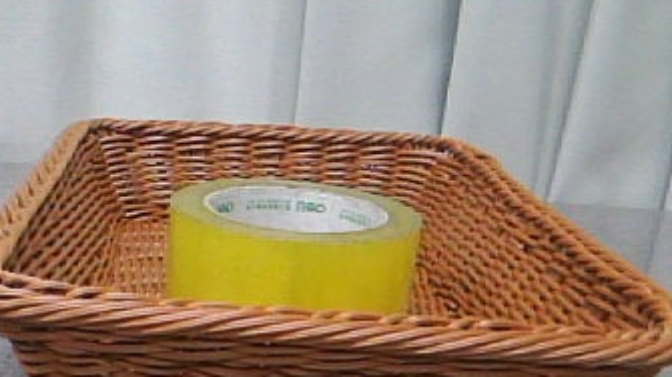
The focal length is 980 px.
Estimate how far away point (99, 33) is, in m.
0.750
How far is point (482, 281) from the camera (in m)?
0.465
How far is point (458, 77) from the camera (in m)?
0.754
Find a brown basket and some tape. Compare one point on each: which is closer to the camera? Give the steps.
Brown basket: pixel (532, 327), depth: about 30.3 cm
Tape: pixel (251, 241), depth: about 38.8 cm
Comparison: 30.3 < 38.8
Closer to the camera: brown basket
